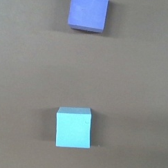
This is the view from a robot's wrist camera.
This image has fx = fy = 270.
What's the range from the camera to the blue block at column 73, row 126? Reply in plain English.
That's 47.2 cm.
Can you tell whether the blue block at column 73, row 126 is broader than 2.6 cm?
yep
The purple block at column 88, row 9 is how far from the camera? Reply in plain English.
43.7 cm.
